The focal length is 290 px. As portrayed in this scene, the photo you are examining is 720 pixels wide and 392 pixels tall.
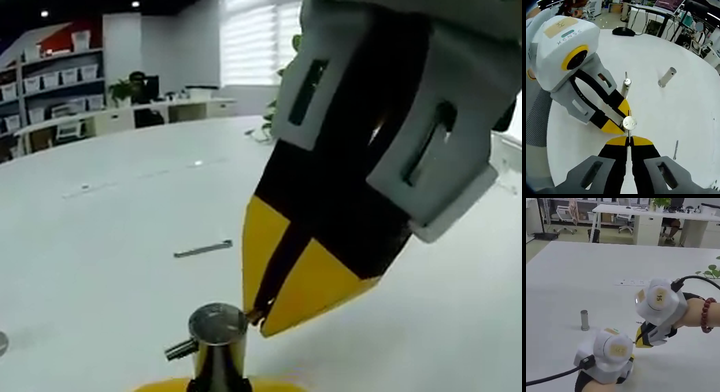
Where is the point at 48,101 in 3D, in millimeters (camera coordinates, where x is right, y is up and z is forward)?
(-3400, 1818, 3737)

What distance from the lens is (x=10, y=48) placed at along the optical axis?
313.3 cm

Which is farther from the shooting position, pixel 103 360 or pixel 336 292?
pixel 103 360

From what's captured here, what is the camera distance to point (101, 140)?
82.0 cm

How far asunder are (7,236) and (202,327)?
324 millimetres

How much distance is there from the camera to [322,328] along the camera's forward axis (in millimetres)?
168

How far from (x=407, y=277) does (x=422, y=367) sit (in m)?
0.10

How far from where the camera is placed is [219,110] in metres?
3.23

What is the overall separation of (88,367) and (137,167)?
0.42 m

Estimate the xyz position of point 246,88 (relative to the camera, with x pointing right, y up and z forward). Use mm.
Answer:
(-163, 1506, 3852)

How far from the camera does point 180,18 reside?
469.6 cm

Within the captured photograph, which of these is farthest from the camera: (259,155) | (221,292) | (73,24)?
(73,24)

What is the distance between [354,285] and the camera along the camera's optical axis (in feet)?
0.26

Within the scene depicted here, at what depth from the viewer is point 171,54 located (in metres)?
5.00

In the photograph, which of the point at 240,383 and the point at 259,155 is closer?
the point at 240,383

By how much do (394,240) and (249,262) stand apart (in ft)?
0.18

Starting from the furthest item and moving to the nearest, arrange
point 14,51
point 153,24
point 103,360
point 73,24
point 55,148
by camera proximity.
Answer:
point 153,24 → point 73,24 → point 14,51 → point 55,148 → point 103,360

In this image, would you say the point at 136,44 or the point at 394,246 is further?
the point at 136,44

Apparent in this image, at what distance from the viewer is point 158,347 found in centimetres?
14.2

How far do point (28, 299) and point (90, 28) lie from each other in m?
5.67

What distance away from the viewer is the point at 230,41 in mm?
3880

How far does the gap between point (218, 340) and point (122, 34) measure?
5777 mm

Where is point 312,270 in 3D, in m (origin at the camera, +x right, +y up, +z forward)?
(0.016, -0.023, 0.088)
